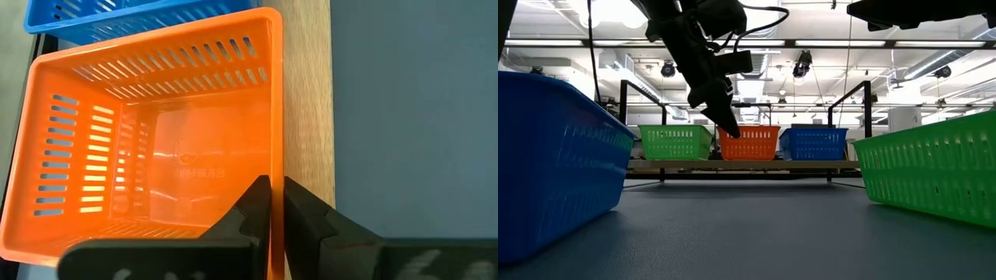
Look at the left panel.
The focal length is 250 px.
Q1. Is the gripper's aim off the orange basket at pixel (156, 148) by no more than 1.3 in? Reply YES or NO.
A1. NO.

Q2. What lateral offset separates the shelf board at pixel (306, 116) from the gripper's fingertips? Round it.
A2. Laterally, the shelf board at pixel (306, 116) lies away from the gripper tips by 1 in right.

Q3. How far is the shelf board at pixel (306, 116) beyond where the jaws currently end, along the gripper axis? Round it.
A3. Measured along the approach axis, the fingertips are short of the shelf board at pixel (306, 116) by 2 in.

Q4. camera to the orange basket at pixel (156, 148) distance pls
Round it.
A4. Along the camera's viewing axis, the orange basket at pixel (156, 148) is 8 in out.

